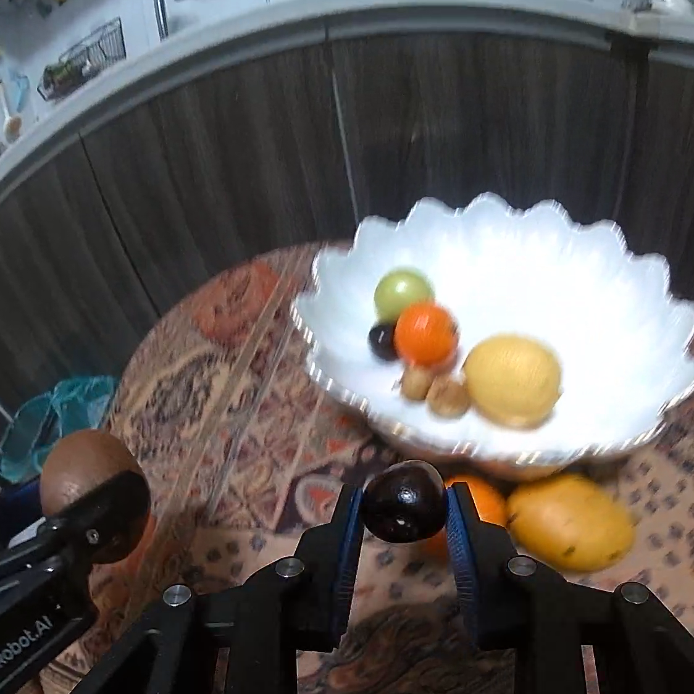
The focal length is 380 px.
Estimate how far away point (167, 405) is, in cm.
28.0
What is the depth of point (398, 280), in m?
0.276
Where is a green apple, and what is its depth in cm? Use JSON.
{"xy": [402, 292], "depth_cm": 27.4}
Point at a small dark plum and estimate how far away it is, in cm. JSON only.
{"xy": [404, 501], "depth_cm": 11.2}
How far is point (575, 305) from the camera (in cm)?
30.0
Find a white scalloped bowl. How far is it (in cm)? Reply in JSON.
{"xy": [614, 316], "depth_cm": 27.2}
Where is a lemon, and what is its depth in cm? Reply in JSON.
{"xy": [512, 378], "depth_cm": 20.7}
